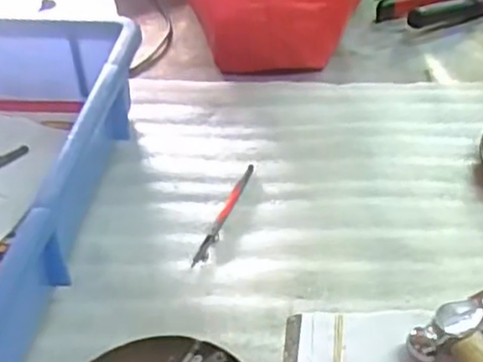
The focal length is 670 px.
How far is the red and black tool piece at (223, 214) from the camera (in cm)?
47.6
